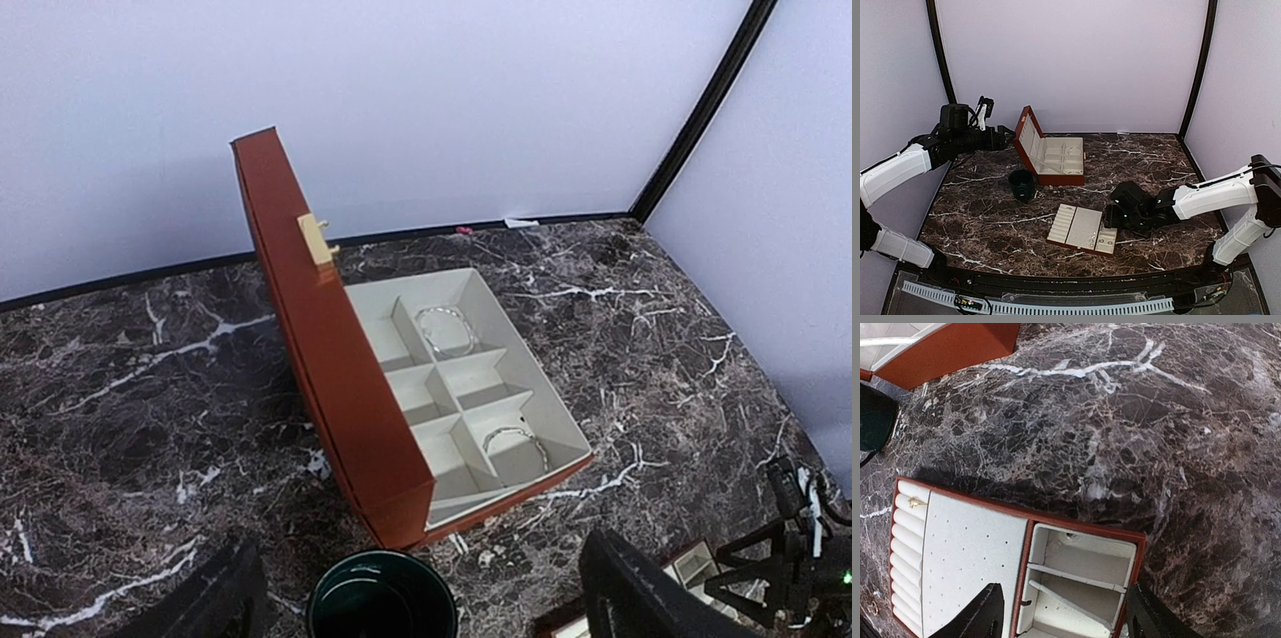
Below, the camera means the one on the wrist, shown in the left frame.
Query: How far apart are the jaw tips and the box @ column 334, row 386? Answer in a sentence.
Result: The gap between the jaw tips and the box @ column 334, row 386 is about 8.3 cm.
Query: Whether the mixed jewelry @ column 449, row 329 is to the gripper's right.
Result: Yes.
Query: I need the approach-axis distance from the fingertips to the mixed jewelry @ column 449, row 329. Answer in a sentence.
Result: Along the gripper's pointing direction, the mixed jewelry @ column 449, row 329 lies ahead of the fingertips by 37.8 cm.
